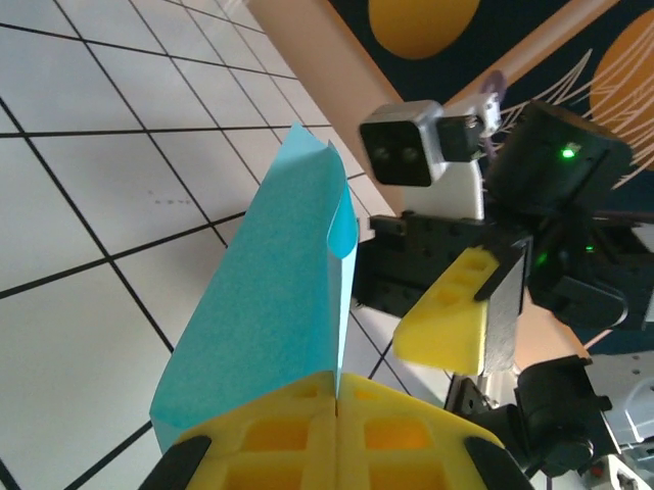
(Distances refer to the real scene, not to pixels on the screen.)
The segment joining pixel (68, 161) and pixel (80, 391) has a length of 158 mm.
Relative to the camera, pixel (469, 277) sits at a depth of 176 mm.
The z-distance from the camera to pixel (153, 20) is 455 mm.
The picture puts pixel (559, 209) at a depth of 253 mm.
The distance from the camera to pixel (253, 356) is 115 mm.
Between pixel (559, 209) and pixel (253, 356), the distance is 224 mm.
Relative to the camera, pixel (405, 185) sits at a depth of 229 mm.
